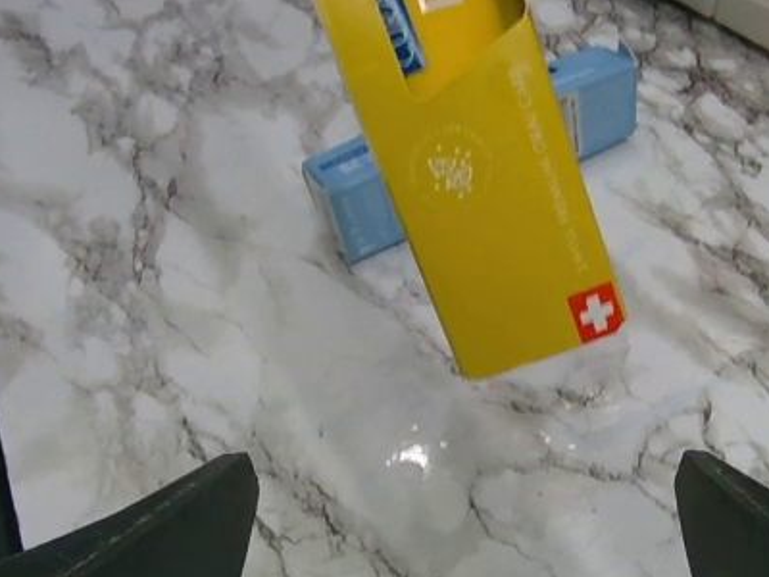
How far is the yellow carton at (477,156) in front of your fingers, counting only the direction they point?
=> 4.3 cm
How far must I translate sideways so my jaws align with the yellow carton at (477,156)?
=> right 0.4 cm
